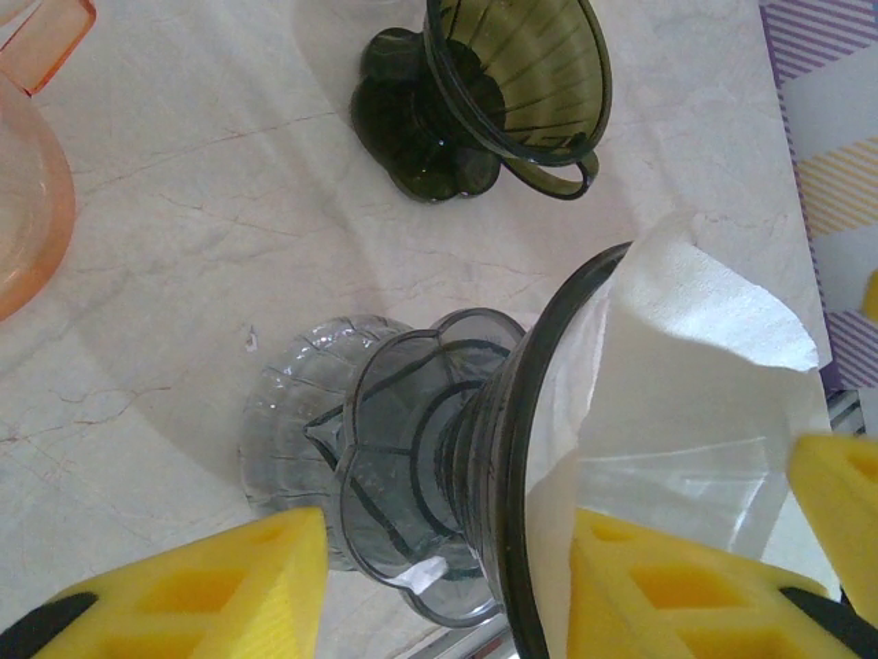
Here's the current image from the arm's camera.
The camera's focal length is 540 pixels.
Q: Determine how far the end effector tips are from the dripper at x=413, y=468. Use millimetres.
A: 61 mm
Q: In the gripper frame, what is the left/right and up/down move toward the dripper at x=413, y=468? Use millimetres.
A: 6 mm left; 30 mm down
